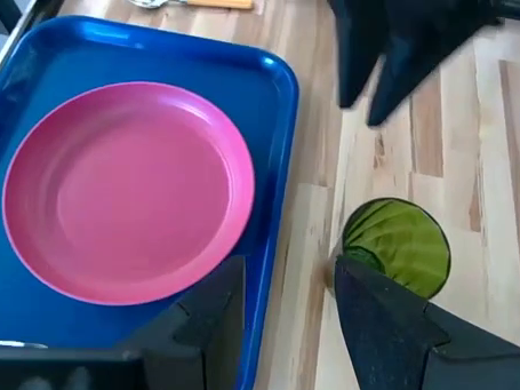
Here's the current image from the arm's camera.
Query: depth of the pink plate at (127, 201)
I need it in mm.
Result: 403
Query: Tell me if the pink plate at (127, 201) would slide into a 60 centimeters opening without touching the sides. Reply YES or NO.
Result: YES
